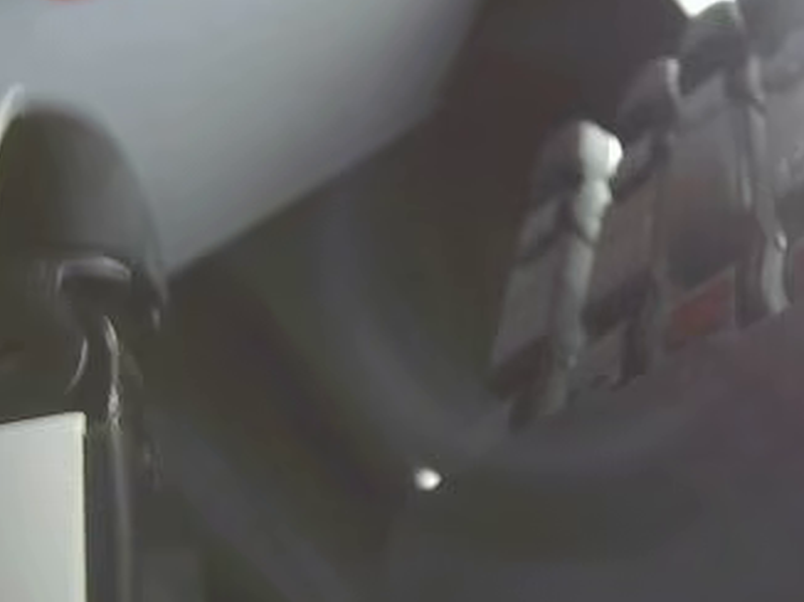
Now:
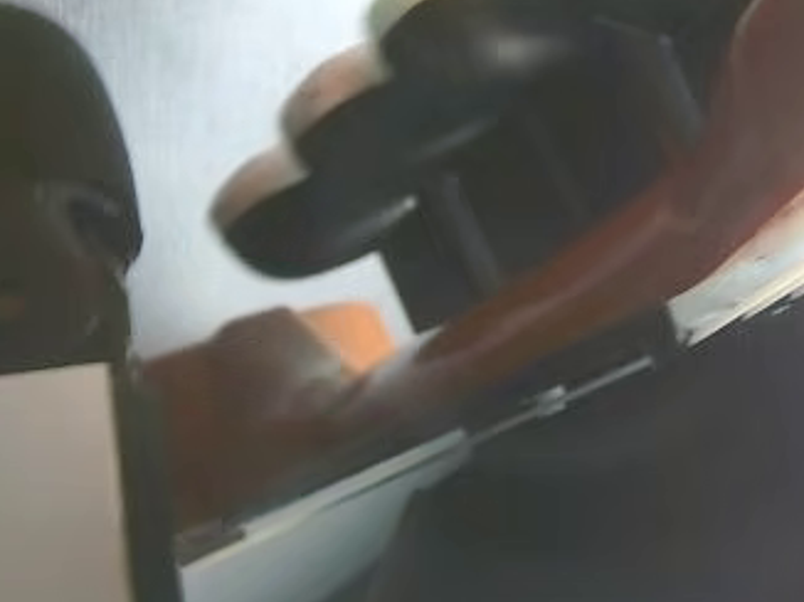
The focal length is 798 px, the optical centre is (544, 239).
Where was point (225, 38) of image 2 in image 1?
out of view
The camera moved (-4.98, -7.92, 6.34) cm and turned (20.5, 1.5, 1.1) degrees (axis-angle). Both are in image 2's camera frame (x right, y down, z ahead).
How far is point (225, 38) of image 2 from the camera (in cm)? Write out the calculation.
Match in image 1: out of view, so can't triangulate
Depth by eye ≈ 15.0 cm
